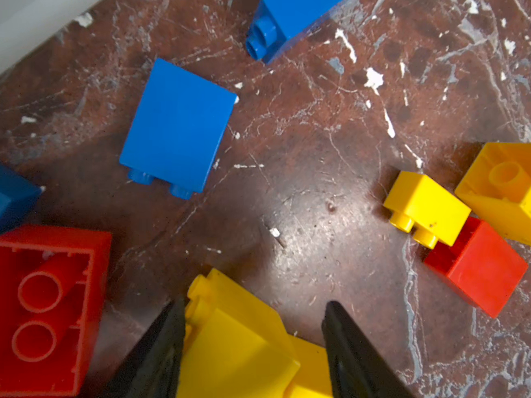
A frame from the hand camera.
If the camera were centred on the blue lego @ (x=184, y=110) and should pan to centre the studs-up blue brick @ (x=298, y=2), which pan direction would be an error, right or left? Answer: left
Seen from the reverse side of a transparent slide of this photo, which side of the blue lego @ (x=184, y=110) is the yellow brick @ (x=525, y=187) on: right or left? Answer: left
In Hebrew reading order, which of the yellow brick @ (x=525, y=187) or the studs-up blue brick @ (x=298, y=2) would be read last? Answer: the studs-up blue brick
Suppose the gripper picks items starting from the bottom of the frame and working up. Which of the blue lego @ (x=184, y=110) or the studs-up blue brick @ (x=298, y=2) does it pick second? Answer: the studs-up blue brick
